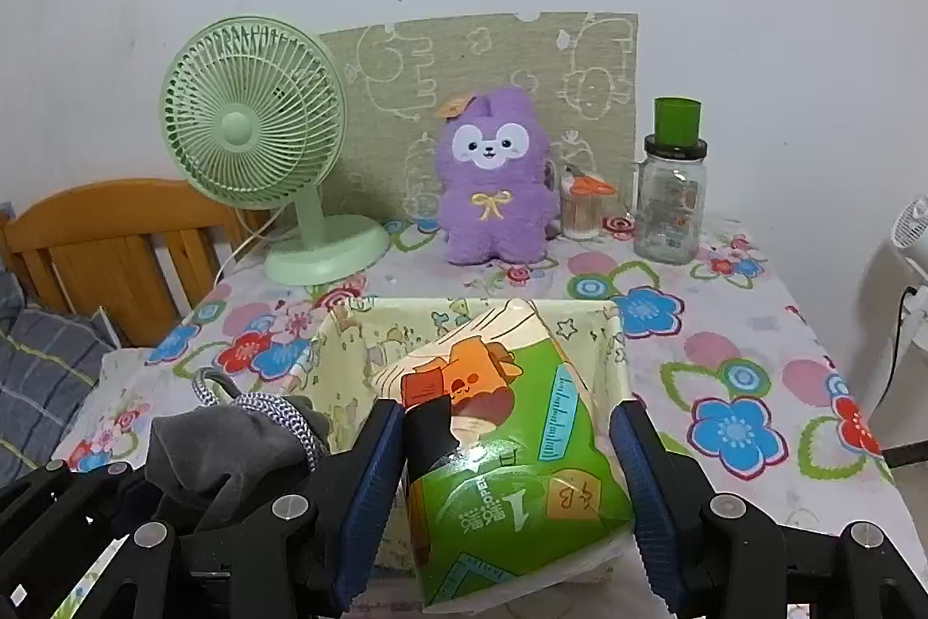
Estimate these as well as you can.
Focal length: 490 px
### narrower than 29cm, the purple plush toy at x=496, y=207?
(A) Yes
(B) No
(A) Yes

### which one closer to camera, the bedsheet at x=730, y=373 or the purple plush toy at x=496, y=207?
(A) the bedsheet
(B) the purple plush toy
(A) the bedsheet

